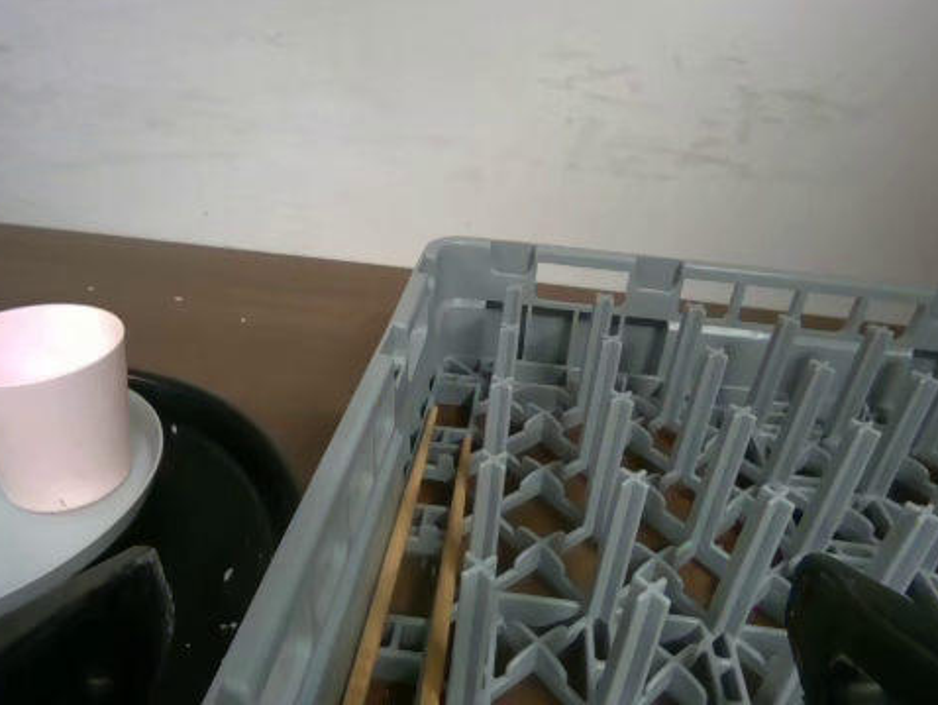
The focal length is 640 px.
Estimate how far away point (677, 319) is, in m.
0.430
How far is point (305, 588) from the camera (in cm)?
18.8
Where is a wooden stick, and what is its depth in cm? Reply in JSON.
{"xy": [371, 633], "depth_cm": 25.4}
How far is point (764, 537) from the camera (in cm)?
24.5
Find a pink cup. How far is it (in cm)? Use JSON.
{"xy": [28, 364], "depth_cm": 32.0}
